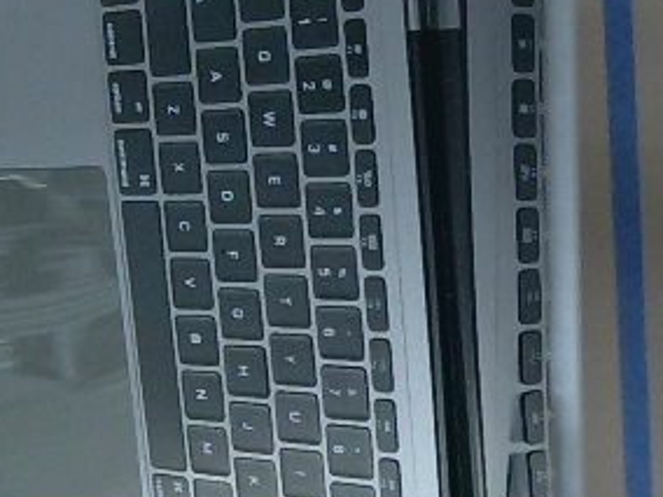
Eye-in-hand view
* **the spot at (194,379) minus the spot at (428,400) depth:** 53 millimetres
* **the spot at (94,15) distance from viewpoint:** 359 millimetres
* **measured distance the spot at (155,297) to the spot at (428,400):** 104 millimetres
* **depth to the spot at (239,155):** 332 millimetres
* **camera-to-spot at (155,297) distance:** 358 millimetres
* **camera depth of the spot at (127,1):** 351 millimetres
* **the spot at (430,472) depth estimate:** 304 millimetres
